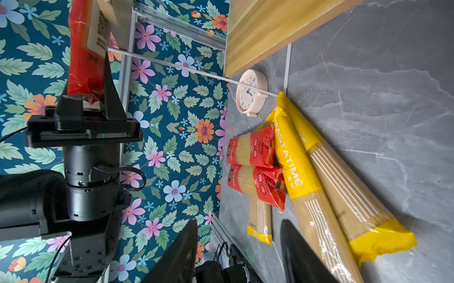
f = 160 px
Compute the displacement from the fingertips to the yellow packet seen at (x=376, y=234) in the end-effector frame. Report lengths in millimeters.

right 173 millimetres, down 103 millimetres, forward 61 millimetres

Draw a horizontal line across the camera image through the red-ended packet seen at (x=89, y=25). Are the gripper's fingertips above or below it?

below

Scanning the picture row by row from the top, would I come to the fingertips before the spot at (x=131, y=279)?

yes

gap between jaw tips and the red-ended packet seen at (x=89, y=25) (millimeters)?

approximately 236 millimetres

